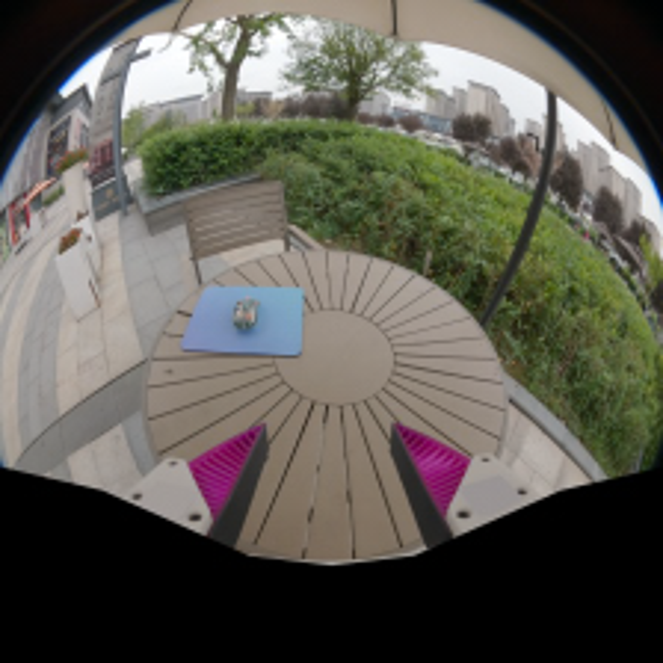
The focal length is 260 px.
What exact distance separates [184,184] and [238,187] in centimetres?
241.1

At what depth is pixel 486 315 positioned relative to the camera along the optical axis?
100.3cm

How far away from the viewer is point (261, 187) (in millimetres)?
1037

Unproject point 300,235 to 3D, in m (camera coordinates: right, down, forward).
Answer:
(-0.145, -0.440, 1.137)

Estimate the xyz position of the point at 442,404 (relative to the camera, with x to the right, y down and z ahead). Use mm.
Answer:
(215, 143, 458)

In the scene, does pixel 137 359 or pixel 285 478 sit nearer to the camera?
pixel 285 478

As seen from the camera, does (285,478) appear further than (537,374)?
No

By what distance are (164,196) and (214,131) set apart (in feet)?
3.48

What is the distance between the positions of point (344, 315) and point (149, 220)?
2923 millimetres

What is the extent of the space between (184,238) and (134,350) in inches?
58.54

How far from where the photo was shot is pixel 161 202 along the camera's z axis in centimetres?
226.8

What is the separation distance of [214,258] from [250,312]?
181.7 cm

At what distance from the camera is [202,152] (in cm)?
237.6

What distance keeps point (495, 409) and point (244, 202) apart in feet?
3.94

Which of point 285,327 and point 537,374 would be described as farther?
point 537,374

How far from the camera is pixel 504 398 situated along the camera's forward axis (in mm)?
473

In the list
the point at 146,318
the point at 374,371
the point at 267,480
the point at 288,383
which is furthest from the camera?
the point at 146,318

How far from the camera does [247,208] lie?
1.04 meters

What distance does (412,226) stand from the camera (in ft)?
5.99

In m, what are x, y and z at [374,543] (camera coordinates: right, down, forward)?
(0.062, 0.310, 0.275)

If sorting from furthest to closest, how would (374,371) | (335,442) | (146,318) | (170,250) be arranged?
(170,250) > (146,318) > (374,371) > (335,442)

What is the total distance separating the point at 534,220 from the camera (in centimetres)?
63.3

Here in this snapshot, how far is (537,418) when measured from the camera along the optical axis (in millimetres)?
1223
